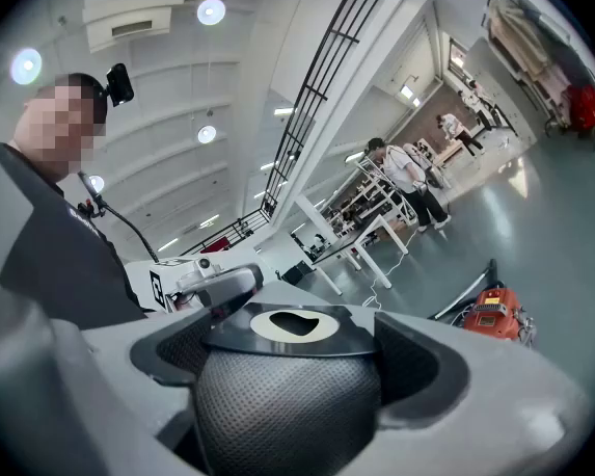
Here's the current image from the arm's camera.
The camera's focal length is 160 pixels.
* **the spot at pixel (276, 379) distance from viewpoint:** 0.07 meters.
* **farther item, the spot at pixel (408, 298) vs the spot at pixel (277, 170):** The spot at pixel (277, 170).
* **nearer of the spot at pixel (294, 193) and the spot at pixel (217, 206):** The spot at pixel (294, 193).
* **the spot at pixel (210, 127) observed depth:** 2.89 meters.
